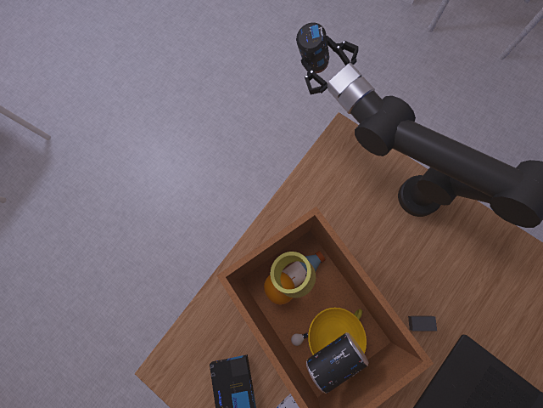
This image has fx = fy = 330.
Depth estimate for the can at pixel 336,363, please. Roughly 66.3 centimetres.
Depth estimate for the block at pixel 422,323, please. Roughly 83.9 centimetres.
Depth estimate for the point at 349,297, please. Roughly 88.5 centimetres.
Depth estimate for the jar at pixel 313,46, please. Roughly 68.1 centimetres.
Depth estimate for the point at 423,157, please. Roughly 66.1 centimetres.
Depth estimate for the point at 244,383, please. Roughly 82.8 centimetres.
